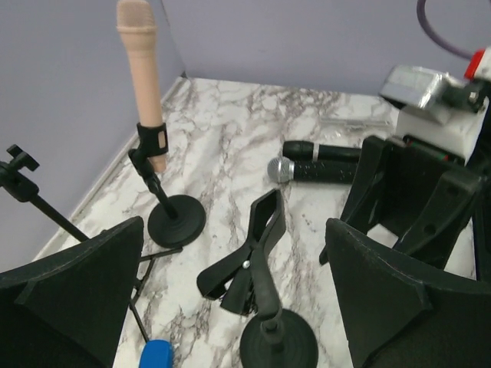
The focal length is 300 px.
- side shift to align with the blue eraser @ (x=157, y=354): Left 5 inches.
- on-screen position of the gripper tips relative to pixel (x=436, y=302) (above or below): Above.
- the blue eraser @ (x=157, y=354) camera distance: 17 inches.
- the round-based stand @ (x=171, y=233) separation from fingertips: 17 inches.
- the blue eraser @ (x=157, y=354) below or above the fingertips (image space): Below.
